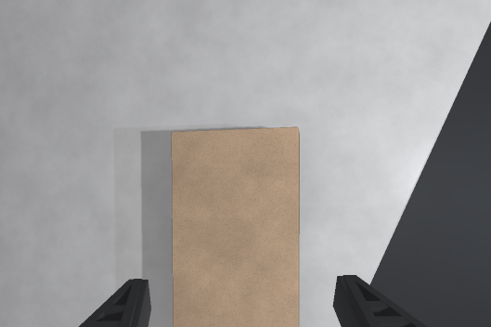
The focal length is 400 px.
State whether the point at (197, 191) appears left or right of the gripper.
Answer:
Left
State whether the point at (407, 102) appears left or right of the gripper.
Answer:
Right
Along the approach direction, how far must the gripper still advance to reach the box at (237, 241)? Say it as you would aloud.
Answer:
Twenty-four centimetres
